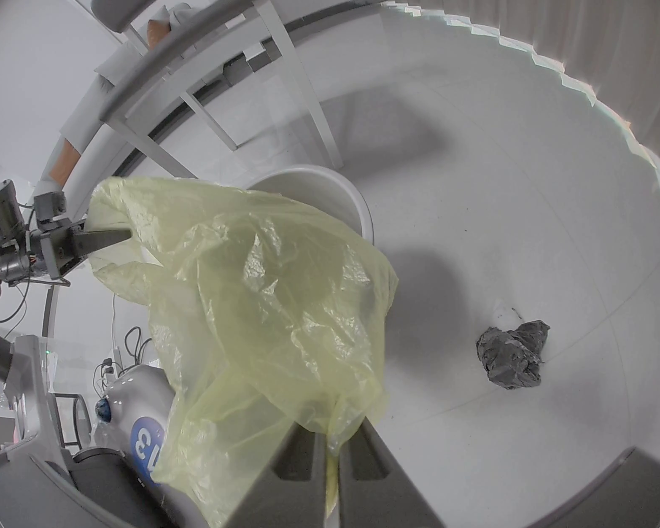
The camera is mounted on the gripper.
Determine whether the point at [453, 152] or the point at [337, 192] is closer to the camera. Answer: point at [337, 192]
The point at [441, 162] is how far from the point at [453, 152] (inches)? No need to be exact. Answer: 2
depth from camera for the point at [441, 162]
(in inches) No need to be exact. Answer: 18
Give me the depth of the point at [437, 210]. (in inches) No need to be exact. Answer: 17
